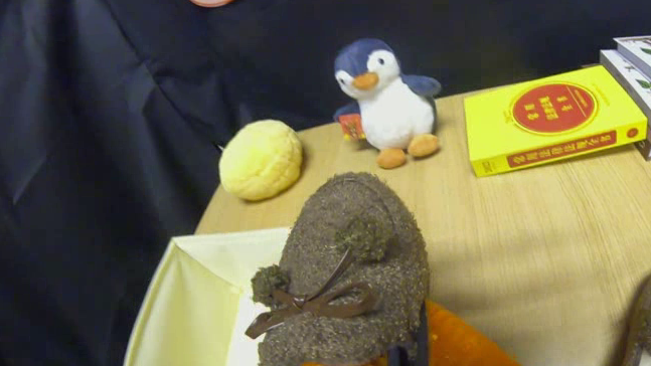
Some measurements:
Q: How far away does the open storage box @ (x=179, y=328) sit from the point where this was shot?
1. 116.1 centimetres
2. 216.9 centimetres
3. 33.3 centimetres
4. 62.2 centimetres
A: 3
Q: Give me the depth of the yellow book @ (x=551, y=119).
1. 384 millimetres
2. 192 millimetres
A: 1
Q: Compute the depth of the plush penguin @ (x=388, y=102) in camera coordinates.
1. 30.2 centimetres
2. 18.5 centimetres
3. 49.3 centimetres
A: 3
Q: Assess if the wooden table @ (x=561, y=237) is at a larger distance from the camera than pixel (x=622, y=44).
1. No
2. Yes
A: 1
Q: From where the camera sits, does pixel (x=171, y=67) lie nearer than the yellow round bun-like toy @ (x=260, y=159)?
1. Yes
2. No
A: 2
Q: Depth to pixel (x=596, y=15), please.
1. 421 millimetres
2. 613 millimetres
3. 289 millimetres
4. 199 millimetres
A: 1
